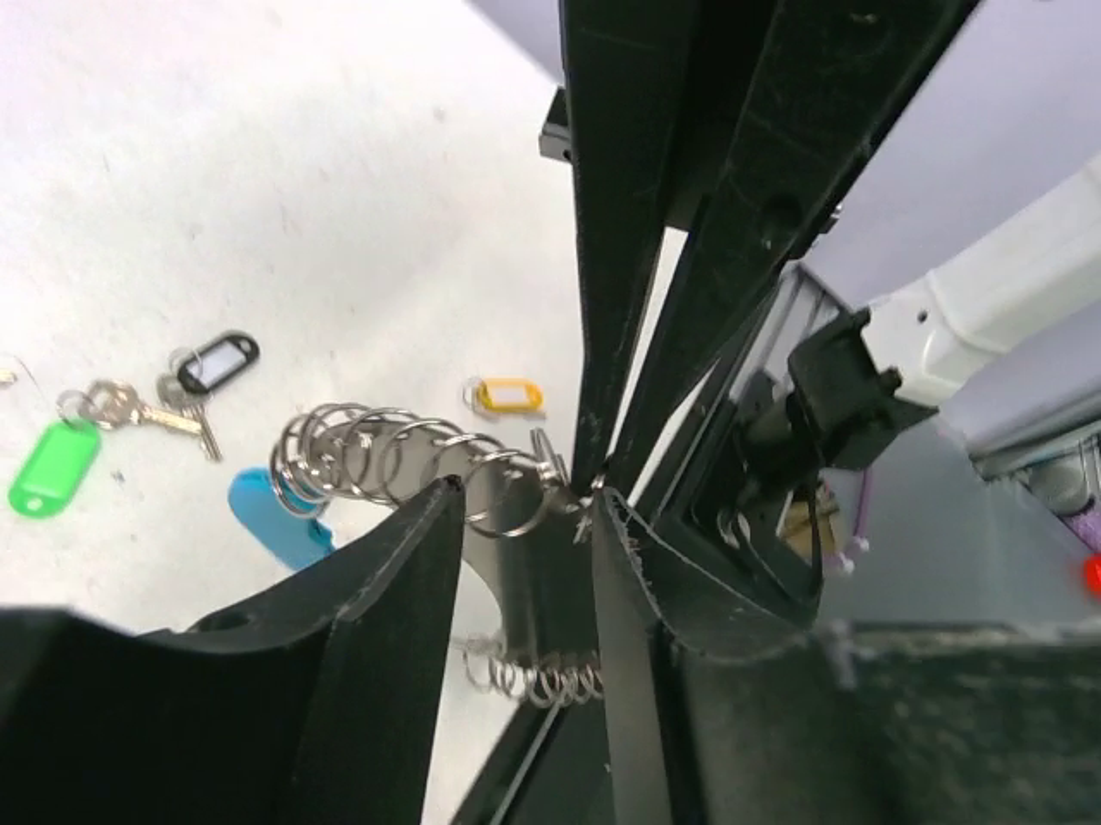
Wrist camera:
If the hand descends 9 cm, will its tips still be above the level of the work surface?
yes
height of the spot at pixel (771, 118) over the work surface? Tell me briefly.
Its height is 29.9 cm.
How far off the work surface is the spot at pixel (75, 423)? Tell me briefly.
It's 0.0 cm up.
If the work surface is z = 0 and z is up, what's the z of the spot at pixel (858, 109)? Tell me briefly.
Its height is 30.8 cm.
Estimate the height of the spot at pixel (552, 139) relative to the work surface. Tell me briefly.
Its height is 24.2 cm.
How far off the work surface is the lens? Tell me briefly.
It's 33.8 cm up.
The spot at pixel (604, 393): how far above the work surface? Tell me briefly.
Its height is 23.6 cm.
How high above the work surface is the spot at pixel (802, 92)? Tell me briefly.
Its height is 30.4 cm.
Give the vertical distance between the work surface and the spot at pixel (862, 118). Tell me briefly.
It's 30.7 cm up.
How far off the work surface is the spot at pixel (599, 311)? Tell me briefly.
It's 25.0 cm up.
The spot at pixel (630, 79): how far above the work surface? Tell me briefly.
It's 28.9 cm up.
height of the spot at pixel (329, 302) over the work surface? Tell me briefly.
Its height is 0.0 cm.
